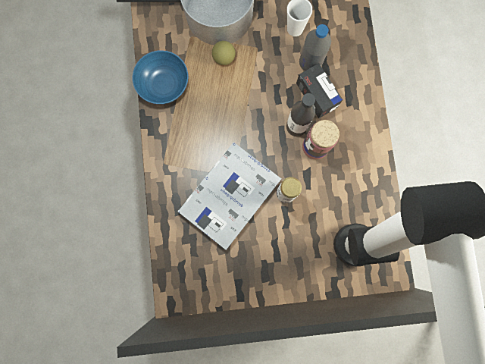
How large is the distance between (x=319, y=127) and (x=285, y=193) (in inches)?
7.21

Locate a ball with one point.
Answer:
[223,52]

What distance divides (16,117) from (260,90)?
120.8cm

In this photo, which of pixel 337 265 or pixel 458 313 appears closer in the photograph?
pixel 458 313

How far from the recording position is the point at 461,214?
0.606 meters

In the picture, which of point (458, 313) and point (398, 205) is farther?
point (398, 205)

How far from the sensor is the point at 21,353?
1.746 meters

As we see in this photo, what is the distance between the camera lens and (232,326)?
0.926m

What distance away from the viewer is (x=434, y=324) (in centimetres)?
175.7

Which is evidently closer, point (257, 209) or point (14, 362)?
point (257, 209)

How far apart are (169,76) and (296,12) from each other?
40.3 cm

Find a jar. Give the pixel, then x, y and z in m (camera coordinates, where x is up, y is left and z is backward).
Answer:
(320,139), at (0.103, -0.193, -1.071)

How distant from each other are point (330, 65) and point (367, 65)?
10.5 cm

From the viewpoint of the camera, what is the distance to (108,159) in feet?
6.091

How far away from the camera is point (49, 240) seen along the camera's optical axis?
5.935 ft

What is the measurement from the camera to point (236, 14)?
1277 millimetres

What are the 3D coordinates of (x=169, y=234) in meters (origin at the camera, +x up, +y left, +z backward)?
(-0.144, 0.200, -1.191)

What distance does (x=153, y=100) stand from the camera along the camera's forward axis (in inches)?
47.99

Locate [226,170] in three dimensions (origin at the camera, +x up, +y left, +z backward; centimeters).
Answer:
(3.2, 4.2, -119.2)
